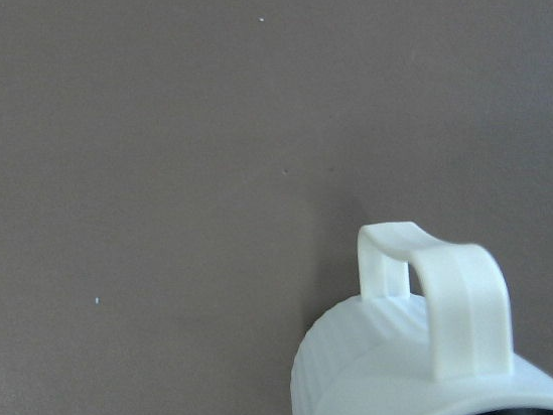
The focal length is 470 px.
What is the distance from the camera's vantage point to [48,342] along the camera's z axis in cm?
18.7

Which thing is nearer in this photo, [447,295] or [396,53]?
[447,295]

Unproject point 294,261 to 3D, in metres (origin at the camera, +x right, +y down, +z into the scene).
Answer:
(0.007, 0.022, 0.190)

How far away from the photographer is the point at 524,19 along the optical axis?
187 millimetres

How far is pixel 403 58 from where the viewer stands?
0.610 ft

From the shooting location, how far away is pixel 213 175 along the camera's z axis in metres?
0.186

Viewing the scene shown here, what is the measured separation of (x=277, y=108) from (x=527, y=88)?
3.95 inches

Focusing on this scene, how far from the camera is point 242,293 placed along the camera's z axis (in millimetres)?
190

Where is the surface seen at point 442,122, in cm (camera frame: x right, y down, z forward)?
(6.6, -3.4, 18.9)

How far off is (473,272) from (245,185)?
99mm

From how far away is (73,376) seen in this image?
0.189m

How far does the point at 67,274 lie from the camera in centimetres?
18.6

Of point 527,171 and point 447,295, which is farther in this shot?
point 527,171

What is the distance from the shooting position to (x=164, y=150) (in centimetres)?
18.4

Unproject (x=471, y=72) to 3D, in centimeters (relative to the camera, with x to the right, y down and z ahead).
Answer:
(7.8, -5.4, 18.8)

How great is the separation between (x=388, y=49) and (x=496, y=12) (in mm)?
45

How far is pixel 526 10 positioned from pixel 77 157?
0.614 feet

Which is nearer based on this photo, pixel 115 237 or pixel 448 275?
pixel 448 275

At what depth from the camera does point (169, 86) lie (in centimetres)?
18.2

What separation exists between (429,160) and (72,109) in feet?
0.469

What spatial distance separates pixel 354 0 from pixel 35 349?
188mm
